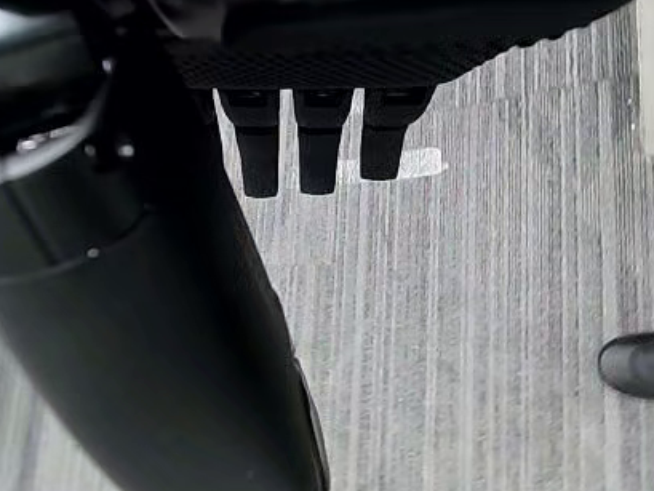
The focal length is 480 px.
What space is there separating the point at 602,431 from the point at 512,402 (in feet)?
0.315

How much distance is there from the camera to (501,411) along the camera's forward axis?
639 mm

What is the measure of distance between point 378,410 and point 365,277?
19.4 centimetres

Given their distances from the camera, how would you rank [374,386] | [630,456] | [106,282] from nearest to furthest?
[106,282], [630,456], [374,386]

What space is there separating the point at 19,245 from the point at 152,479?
39mm

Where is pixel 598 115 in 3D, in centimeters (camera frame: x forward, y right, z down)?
(63.4, 34.4, -16.6)

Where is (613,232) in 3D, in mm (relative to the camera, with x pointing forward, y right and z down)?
(610, 344, -17)

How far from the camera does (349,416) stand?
0.741 metres

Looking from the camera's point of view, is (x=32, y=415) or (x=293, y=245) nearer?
(x=293, y=245)

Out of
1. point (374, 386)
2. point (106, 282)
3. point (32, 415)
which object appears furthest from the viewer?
point (32, 415)

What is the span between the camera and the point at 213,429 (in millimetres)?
62

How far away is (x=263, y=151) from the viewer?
0.146 metres

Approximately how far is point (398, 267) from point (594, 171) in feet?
0.926

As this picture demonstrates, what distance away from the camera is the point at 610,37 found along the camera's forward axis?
641mm

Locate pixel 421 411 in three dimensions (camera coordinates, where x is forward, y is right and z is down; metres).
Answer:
(0.688, 0.127, 0.227)

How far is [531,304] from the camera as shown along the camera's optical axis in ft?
2.101

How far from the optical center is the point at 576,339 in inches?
24.07

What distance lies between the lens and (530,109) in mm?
678

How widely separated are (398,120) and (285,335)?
0.082 m

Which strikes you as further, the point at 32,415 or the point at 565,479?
the point at 32,415

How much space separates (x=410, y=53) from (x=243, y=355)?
1.97 inches

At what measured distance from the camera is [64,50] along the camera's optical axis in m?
0.044

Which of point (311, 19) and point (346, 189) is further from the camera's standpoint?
point (346, 189)
